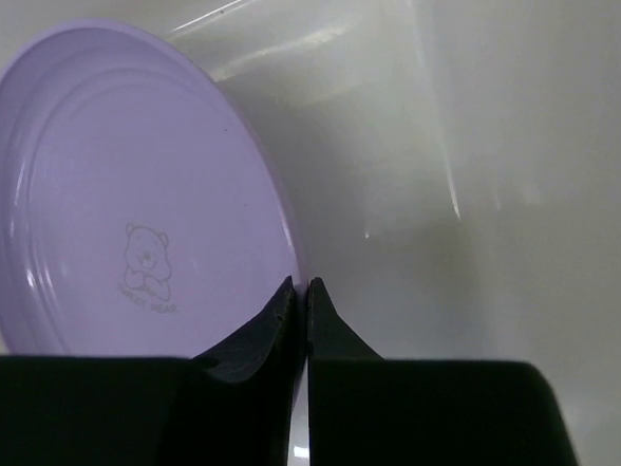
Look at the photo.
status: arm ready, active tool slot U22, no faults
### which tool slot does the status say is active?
slot U22

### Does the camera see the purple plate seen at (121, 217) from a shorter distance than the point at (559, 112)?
Nope.

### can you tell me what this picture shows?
a close-up of a light purple plate at the dark gripper's fingers, with a glossy off-white surface behind it.

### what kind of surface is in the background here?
it's a smooth, shiny, pale greyish-white surface that looks like the inside of a bin or basin.

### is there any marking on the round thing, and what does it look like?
yes, there's a faint line drawing of a sitting bear with some lettering under it.

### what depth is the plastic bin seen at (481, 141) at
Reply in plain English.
About 15.9 cm from the camera.

